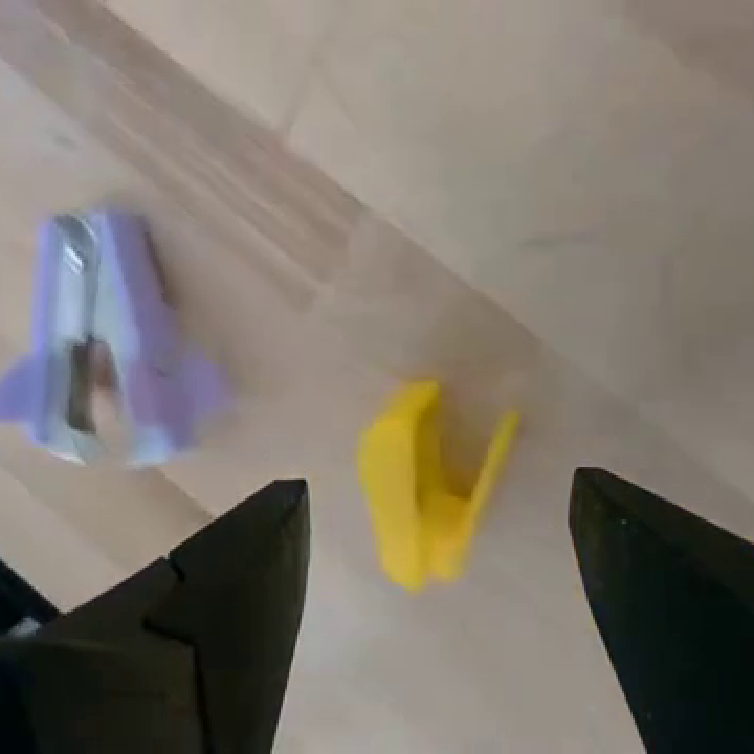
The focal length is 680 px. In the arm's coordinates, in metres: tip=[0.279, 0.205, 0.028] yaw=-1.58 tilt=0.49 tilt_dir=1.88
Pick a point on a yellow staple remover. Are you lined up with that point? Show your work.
Yellow staple remover: at (422, 486)
Where the gripper would land: (492, 418)
Gap right in the image ~ -0.008 m
Gap up in the image ~ -0.008 m
Image right, in the arm's axes = (cos(yaw), sin(yaw)) = (cos(-1.58), sin(-1.58)) = (-0.009, -1.000)
Image up, in the arm's axes = (-sin(yaw), cos(yaw)) = (1.000, -0.009)
Move = gap right * image right + gap up * image up = -0.008 * (-0.009, -1.000) + (-0.008) * (1.000, -0.009) = (-0.008, 0.008) m
Goal = tip + move = (0.279, 0.205) + (-0.008, 0.008) = (0.271, 0.213) m
Distance to move = sqrt((-0.008)**2 + 0.008**2) = 0.011 m
Lined up (within 0.02 m)? 0.011 < 0.02, so yes
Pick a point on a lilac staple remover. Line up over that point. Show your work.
Lilac staple remover: at (101, 336)
Where the gripper would land: (492, 418)
Gap right in the image ~ -0.079 m
Gap up in the image ~ 0.009 m
Image right, in the arm's axes = (cos(yaw), sin(yaw)) = (cos(-1.58), sin(-1.58)) = (-0.009, -1.000)
Image up, in the arm's axes = (-sin(yaw), cos(yaw)) = (1.000, -0.009)
Move = gap right * image right + gap up * image up = -0.079 * (-0.009, -1.000) + 0.009 * (1.000, -0.009) = (0.010, 0.079) m
Goal = tip + move = (0.279, 0.205) + (0.010, 0.079) = (0.289, 0.284) m
Distance to move = sqrt(0.010**2 + 0.079**2) = 0.080 m
Lined up before the move (within 0.02 m)? 0.080 >= 0.02, so no
